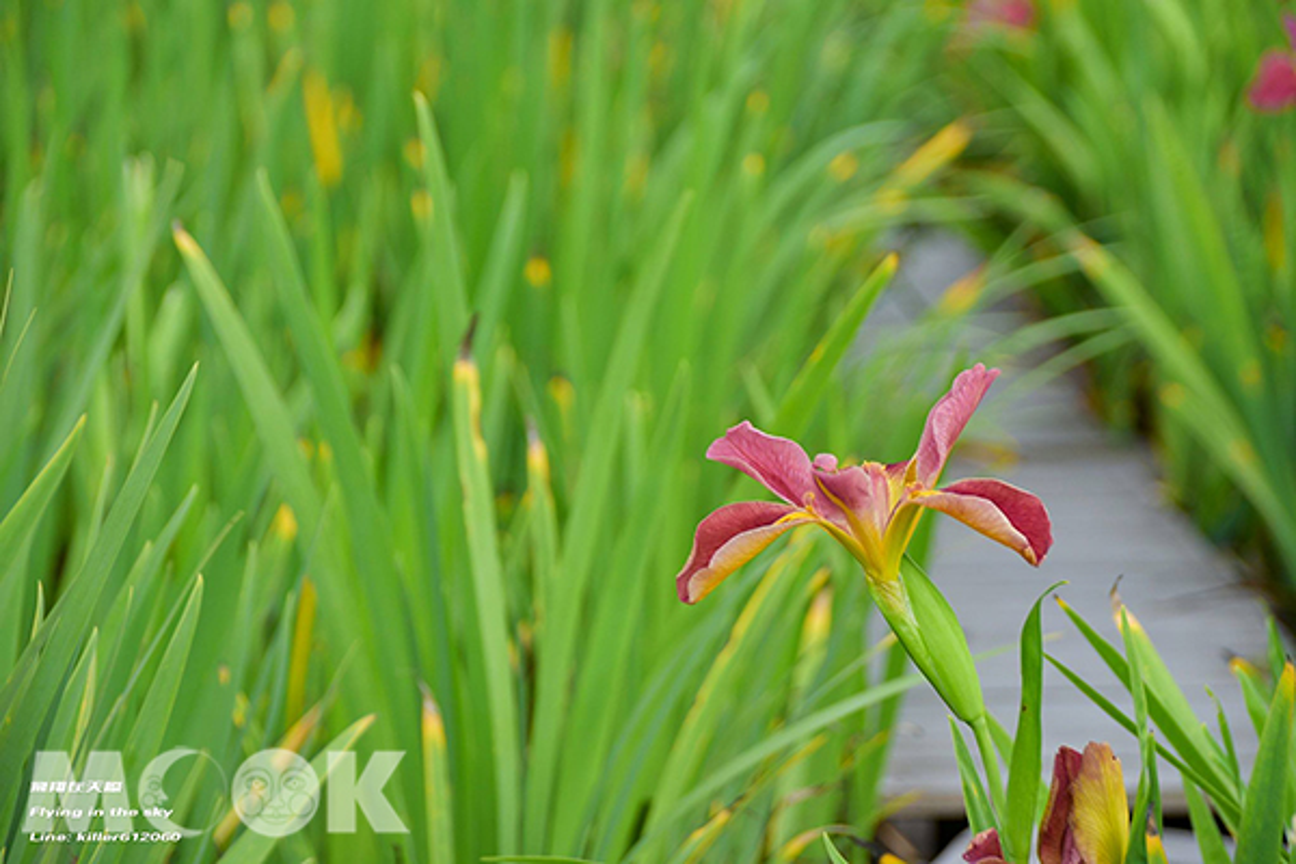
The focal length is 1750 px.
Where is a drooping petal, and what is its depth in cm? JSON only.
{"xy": [996, 513], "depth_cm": 48.3}
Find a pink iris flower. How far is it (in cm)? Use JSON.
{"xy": [858, 500], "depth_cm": 49.8}
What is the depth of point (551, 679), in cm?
65.1
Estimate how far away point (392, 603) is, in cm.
64.7
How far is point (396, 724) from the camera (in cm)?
65.0
